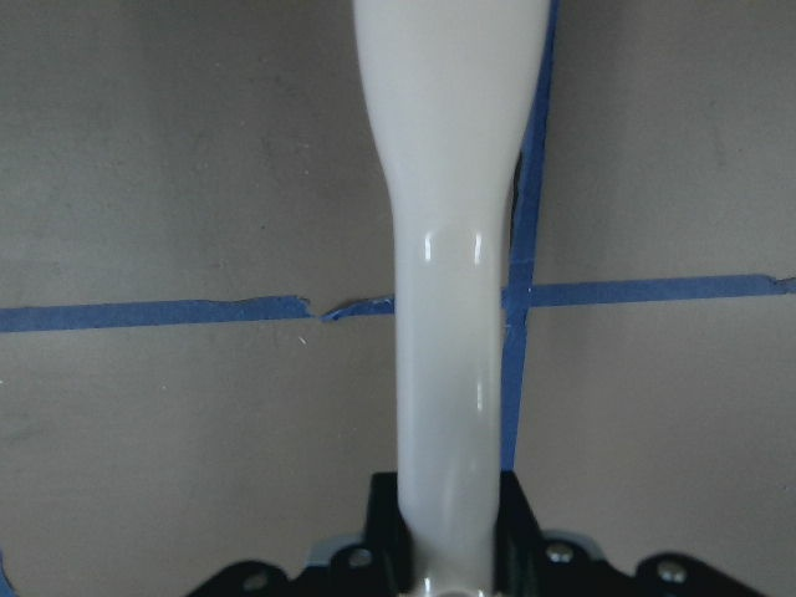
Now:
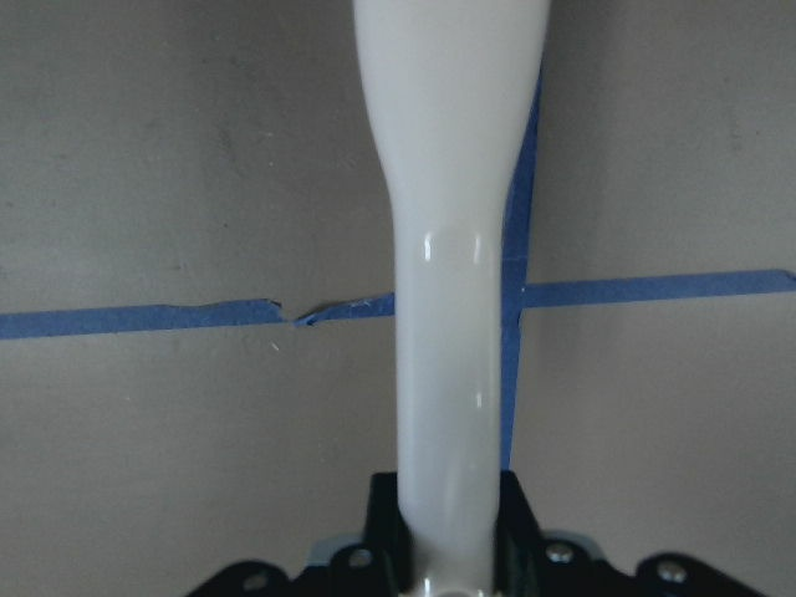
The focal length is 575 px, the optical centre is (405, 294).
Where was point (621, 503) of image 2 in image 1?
[618, 494]
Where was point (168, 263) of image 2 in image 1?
[209, 261]
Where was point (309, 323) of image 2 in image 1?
[334, 319]
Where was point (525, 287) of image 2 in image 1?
[531, 288]
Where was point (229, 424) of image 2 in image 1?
[256, 414]
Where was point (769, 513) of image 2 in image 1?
[757, 506]
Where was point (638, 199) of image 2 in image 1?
[634, 208]
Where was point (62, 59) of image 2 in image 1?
[126, 76]
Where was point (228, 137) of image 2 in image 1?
[269, 148]
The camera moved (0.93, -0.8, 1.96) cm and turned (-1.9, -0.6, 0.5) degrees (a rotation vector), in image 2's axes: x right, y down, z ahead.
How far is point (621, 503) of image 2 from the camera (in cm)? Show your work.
Match in image 1: (618, 494)
Lens distortion: small
Corrected for the turn = (618, 494) rotated by (1.9, 0.6, -0.5) degrees = (624, 472)
Shift in y = 472 − 503 = -31 px
Pixels from centre = 472 − 294 = 178 px
Depth = (focal length × move down − pixels from centre × move ahead) / shift = (575 × (-0.8) − 178 × 1.96) / (-31) = (-460 − 348.88) / (-31) = -808.88 / (-31) = 26.1 cm
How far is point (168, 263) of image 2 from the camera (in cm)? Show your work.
Match in image 1: (209, 261)
Lens distortion: small
Corrected for the turn = (209, 261) rotated by (1.9, 0.6, -0.5) degrees = (215, 244)
Shift in x = 215 − 168 = 47 px
Pixels from centre = 215 − 405 = -190 px
Depth = (focal length × move right − pixels from centre × move ahead) / shift = (575 × 0.93 − (-190) × 1.96) / 47 = (534.75 − (-372.4)) / 47 = 907.15 / 47 = 19.3 cm
